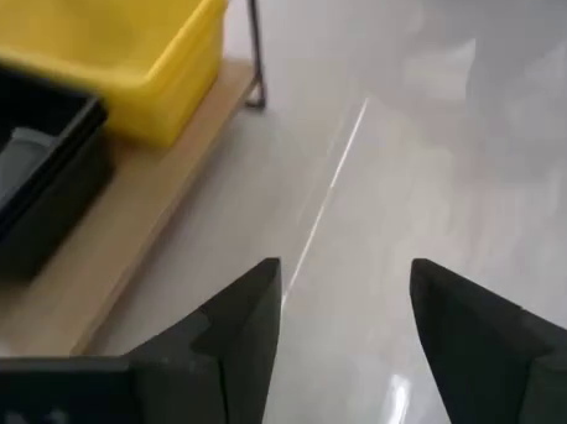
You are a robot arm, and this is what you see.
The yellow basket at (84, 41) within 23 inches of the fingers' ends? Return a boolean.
True
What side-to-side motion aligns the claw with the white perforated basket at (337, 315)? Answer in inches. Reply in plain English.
I don't see any white perforated basket in this image.
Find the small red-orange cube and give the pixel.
I can't tell, because I don't see any small red-orange cube.
